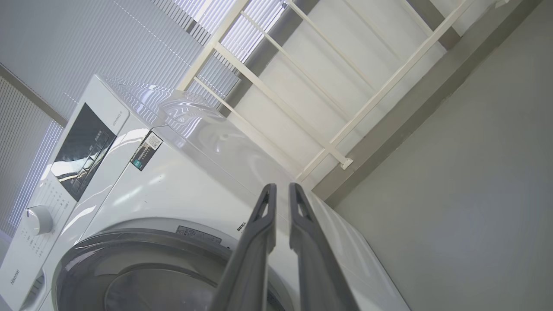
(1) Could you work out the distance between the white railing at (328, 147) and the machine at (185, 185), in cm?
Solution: 88.3 centimeters
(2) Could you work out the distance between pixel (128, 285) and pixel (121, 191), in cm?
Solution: 19.4 centimeters
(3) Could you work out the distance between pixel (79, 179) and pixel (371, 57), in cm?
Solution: 118.1 centimeters
